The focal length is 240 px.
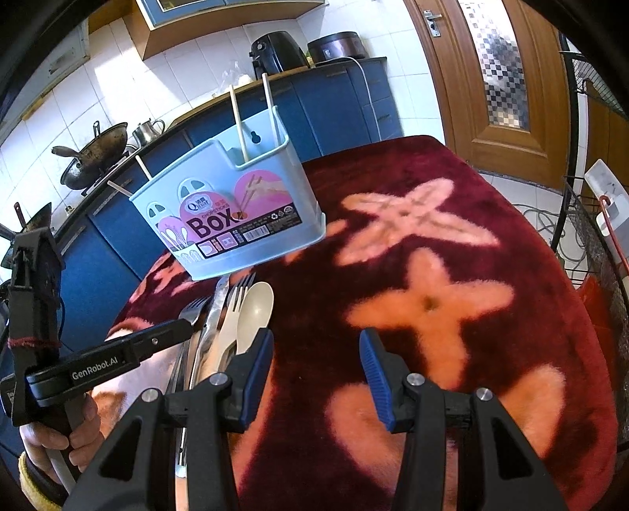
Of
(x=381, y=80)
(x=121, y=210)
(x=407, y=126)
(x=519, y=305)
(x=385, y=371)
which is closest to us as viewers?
(x=385, y=371)

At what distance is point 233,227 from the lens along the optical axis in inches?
9.04

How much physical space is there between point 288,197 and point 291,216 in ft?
0.064

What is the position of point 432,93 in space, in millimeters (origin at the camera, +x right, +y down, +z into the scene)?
(675, -1036, 980)

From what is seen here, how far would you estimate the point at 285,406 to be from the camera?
0.129m

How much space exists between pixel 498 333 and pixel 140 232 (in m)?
0.784

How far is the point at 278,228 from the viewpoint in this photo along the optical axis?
9.22 inches

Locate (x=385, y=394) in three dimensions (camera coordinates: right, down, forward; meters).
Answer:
(0.024, 0.041, 0.073)

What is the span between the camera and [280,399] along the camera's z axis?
0.436 feet

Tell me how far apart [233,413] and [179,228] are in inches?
8.77

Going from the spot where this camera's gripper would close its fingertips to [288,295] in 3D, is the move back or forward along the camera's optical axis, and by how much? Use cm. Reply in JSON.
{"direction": "forward", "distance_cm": 6.6}

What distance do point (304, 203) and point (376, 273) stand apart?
0.099 meters

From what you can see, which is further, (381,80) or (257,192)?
(381,80)

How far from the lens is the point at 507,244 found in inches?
5.71

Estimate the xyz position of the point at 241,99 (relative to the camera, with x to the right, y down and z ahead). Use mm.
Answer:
(-247, -580, 624)

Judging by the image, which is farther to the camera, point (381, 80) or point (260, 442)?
point (381, 80)

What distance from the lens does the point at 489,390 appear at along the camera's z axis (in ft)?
0.206

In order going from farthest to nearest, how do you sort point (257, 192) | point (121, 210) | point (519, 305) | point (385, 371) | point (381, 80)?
point (381, 80), point (121, 210), point (257, 192), point (519, 305), point (385, 371)

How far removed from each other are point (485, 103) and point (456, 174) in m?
1.220

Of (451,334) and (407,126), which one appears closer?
(451,334)

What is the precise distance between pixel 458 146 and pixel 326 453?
1596 millimetres

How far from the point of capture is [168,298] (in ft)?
0.902

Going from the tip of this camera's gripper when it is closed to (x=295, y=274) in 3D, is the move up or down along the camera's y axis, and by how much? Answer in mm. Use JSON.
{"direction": "up", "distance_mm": 35}

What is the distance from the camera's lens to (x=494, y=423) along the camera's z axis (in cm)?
5.0

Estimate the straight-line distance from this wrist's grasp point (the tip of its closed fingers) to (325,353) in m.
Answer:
0.022

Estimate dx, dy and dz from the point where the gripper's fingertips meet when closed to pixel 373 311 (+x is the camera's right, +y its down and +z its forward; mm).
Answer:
(37, -11, 25)

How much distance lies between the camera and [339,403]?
119 millimetres
